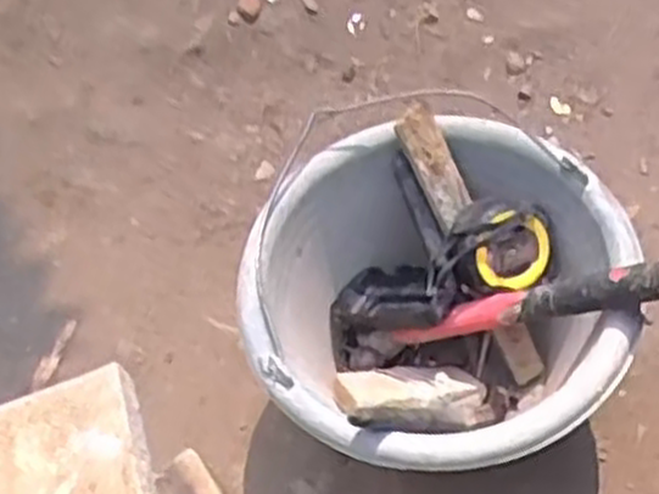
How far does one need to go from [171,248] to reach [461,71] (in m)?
0.31

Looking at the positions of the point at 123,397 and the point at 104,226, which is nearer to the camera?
the point at 123,397

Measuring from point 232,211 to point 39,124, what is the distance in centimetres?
21.5

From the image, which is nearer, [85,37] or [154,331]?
[154,331]

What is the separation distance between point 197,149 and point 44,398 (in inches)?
17.59

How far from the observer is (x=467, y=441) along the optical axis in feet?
1.78

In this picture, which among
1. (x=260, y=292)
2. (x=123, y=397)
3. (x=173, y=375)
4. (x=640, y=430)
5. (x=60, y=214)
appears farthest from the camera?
(x=60, y=214)

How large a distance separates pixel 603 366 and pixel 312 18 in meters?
0.49

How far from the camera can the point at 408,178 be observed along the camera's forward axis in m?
0.67

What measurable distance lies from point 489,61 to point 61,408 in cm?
56.6

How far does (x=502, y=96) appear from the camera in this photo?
0.85m

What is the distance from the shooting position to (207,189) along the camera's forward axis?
842mm

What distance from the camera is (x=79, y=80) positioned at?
35.80 inches

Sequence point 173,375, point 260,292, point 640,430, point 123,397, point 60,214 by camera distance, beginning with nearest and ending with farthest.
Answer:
point 123,397
point 260,292
point 640,430
point 173,375
point 60,214

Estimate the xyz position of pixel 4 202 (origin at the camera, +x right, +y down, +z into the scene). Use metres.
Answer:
(-0.299, -0.041, 0.870)

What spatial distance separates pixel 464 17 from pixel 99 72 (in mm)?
356

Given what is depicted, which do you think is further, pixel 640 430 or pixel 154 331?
pixel 154 331

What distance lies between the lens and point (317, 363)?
0.66 m

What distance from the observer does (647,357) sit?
2.341 ft

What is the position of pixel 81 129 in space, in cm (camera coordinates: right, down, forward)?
(-23.4, -11.1, 88.8)

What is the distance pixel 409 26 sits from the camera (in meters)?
0.90

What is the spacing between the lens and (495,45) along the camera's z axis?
2.873 ft

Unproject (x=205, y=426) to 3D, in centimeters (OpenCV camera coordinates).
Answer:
(-9.8, 14.2, 74.3)
